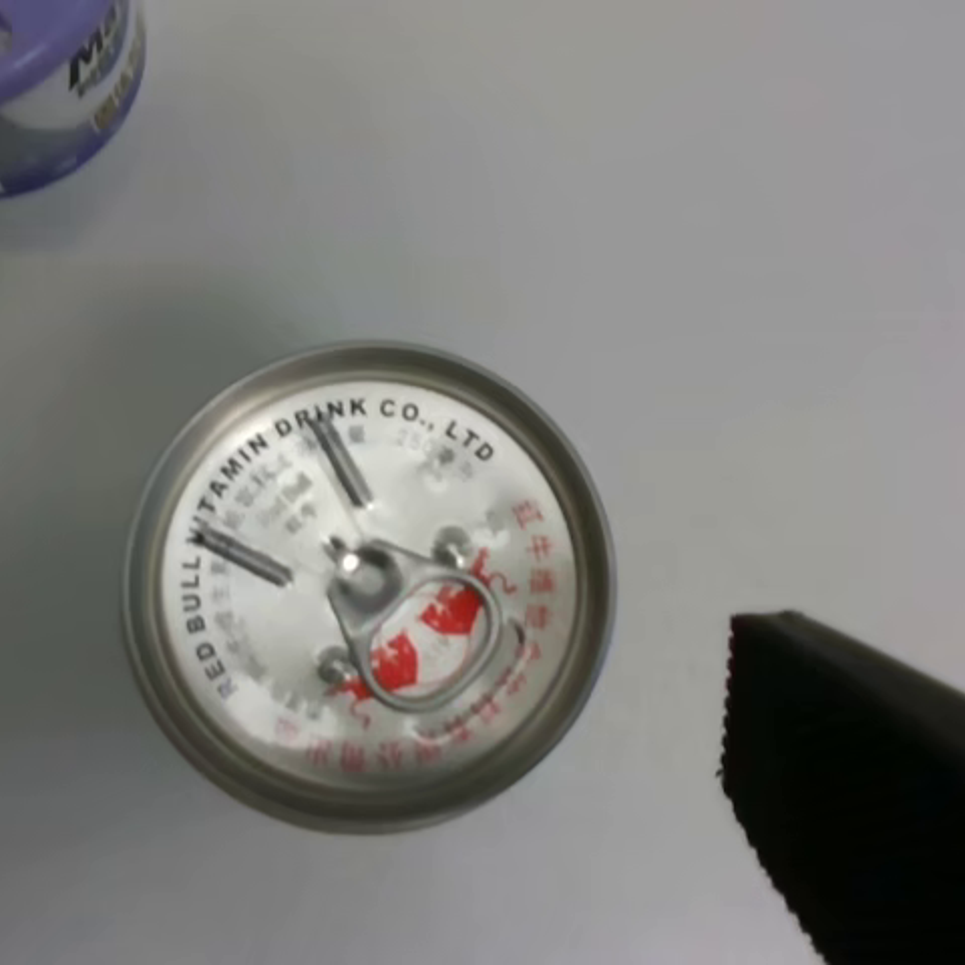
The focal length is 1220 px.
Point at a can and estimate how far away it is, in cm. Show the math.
Pixel: (370, 571)
Endpoints: (123, 588), (614, 588)
Apparent size = 614 - 123 = 491 px
Real size ≈ 5.8 cm
Distance from the camera = focal length × real size / apparent size = 1220 × 5.8 / 491 = 14.4 cm
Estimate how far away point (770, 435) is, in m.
0.234
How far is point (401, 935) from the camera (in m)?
0.212
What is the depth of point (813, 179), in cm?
24.5
